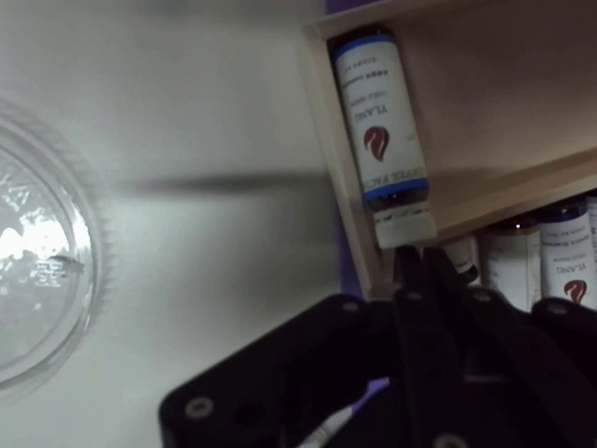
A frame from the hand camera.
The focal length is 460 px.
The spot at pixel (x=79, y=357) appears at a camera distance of 20.1 centimetres.
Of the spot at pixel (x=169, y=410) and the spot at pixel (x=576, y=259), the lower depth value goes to the spot at pixel (x=169, y=410).
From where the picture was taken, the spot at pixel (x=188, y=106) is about 18.4 centimetres away.
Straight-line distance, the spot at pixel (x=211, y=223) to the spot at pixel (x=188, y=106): 4.8 centimetres.
